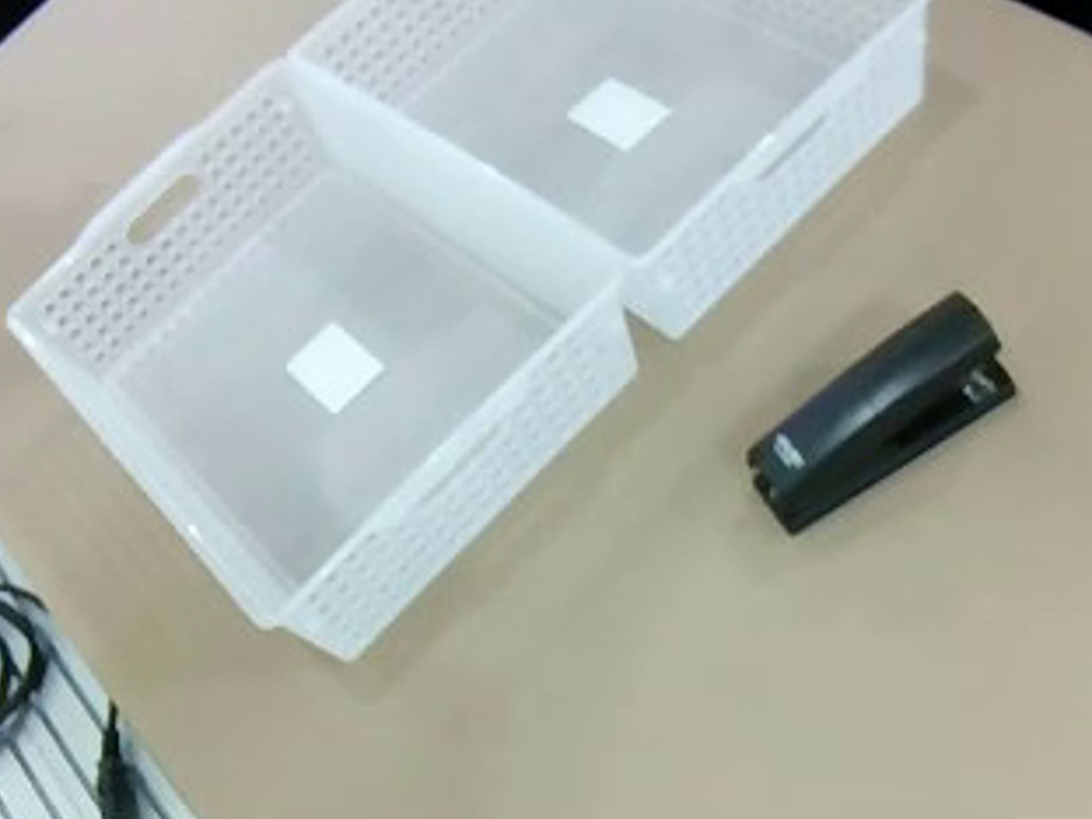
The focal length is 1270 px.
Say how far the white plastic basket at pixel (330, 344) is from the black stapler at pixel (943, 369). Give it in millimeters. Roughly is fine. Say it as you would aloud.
three hundred twenty-two millimetres
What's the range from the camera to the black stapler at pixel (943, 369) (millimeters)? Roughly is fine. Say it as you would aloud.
four hundred ninety millimetres
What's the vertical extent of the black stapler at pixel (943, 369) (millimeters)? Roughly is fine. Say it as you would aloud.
fifty millimetres
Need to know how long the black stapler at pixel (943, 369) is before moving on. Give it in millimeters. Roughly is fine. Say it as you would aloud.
one hundred sixteen millimetres
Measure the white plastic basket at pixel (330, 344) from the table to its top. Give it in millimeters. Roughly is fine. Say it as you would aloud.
seventy-three millimetres
